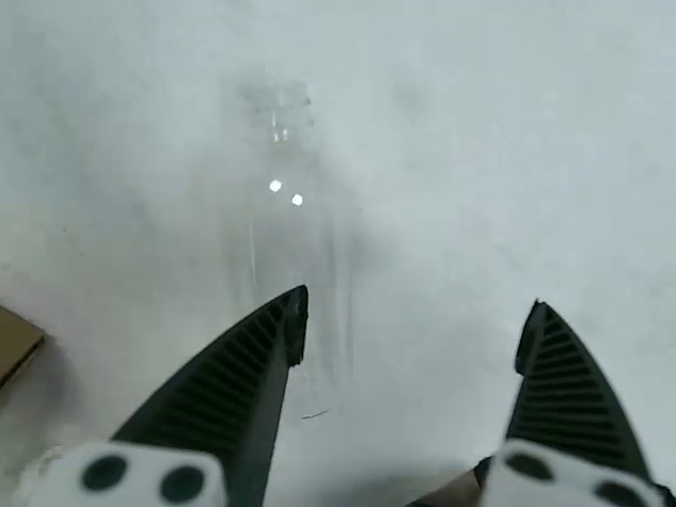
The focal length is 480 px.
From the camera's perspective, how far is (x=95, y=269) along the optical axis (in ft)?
0.642

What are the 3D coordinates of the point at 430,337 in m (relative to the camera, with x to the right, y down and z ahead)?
(0.040, 0.036, 0.205)

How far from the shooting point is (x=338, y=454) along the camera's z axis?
0.237 metres

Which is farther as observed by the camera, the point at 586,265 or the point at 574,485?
the point at 586,265

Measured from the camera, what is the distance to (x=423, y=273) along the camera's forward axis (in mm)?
191

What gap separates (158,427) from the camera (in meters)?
0.086

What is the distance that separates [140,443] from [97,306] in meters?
0.138

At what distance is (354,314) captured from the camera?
7.96 inches

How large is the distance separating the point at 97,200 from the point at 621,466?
18.1 cm

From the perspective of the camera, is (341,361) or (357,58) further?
(341,361)

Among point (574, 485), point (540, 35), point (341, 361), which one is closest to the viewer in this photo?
point (574, 485)

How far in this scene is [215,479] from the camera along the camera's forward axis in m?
0.072

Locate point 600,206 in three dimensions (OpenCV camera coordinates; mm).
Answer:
(98, -18, 179)

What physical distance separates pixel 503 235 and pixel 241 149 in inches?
4.03

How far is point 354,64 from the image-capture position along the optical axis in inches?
6.25

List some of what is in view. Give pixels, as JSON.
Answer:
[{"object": "clear bottle", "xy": [288, 243]}]

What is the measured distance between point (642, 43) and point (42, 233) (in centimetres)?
22.5

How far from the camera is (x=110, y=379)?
0.219 metres
